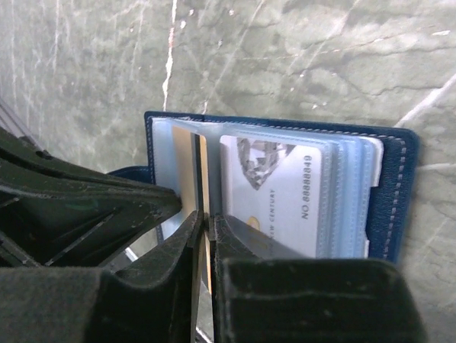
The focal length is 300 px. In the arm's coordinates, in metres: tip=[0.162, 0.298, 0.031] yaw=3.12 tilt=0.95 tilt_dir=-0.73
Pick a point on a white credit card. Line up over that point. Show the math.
White credit card: at (271, 179)
Going straight down, the gripper lands at: (219, 212)
Error right in the image ≈ 0.032 m
Error up in the image ≈ 0.026 m
Image right, in the arm's axes = (cos(yaw), sin(yaw)) = (cos(3.12), sin(3.12)) = (-1.000, 0.022)
Image up, in the arm's axes = (-sin(yaw), cos(yaw)) = (-0.022, -1.000)
Move = error right × image right + error up × image up = 0.032 × (-1.000, 0.022) + 0.026 × (-0.022, -1.000) = (-0.033, -0.025) m
New position = tip + move = (0.162, 0.298) + (-0.033, -0.025) = (0.129, 0.273) m
Length of the move = √((-0.033)² + (-0.025)²) = 0.041 m
Already lined up (within 0.02 m)? 0.041 ≥ 0.02, so no
